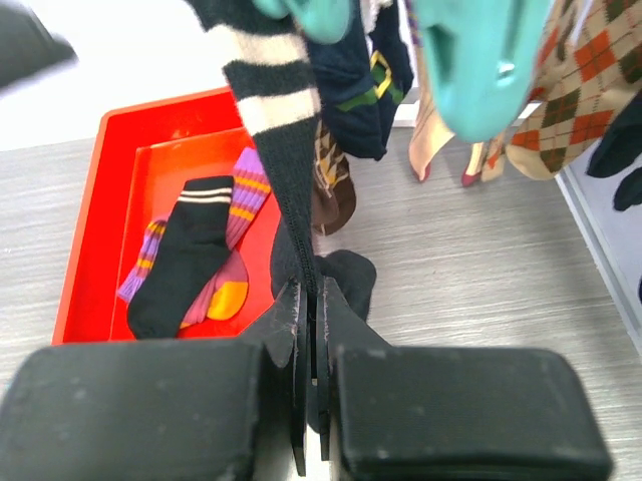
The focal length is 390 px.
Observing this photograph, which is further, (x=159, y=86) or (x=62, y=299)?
(x=159, y=86)

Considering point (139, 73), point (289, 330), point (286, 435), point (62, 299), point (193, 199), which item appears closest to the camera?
point (286, 435)

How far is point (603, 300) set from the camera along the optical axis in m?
0.459

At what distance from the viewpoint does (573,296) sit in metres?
0.466

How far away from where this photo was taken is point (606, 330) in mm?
442

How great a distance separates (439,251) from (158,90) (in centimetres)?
50.8

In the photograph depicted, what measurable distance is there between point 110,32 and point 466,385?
2.223 ft

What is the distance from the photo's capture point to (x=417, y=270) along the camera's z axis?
50.6 centimetres

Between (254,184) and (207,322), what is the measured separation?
0.213 m

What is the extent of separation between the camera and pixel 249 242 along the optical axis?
550 mm

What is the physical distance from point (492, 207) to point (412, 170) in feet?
0.407

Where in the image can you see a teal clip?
[471,60]

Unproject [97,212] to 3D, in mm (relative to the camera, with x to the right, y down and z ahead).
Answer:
(-309, -37, 536)

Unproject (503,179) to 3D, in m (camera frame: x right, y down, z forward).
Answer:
(0.257, -0.086, 0.557)

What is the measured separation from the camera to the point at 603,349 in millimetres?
432

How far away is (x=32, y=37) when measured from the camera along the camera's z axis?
0.165 meters

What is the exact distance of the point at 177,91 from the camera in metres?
0.640
